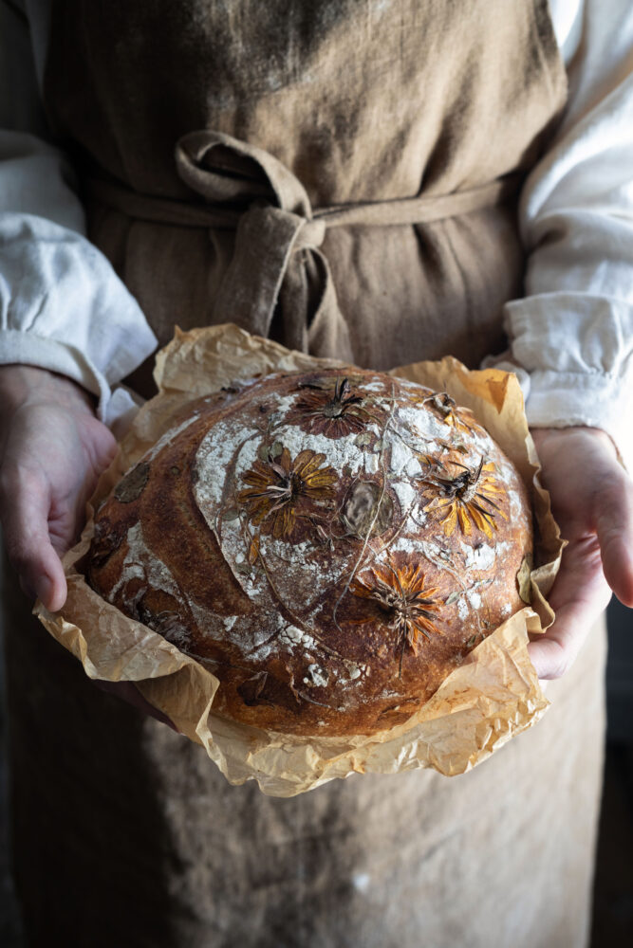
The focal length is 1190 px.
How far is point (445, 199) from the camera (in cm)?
74.5
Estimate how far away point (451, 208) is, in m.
0.75
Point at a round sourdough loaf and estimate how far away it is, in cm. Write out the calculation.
Position in the image: (319, 546)
Endpoints: (87, 554), (531, 538)
Size in pixels = √((531 − 87)² + (554 − 538)²) = 444 px
Physical size ≈ 22.1 cm
Distance = focal length × physical size ÷ size in pixels = 1190 × 22.1 ÷ 444 = 59.2 cm
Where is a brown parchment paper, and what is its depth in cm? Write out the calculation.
Position in the image: (194, 688)
Endpoints: (99, 483), (539, 715)
Size in pixels = √((539 − 99)² + (715 − 483)²) = 497 px
Physical size ≈ 24.8 cm
Distance = focal length × physical size ÷ size in pixels = 1190 × 24.8 ÷ 497 = 59.4 cm
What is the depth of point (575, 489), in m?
0.65
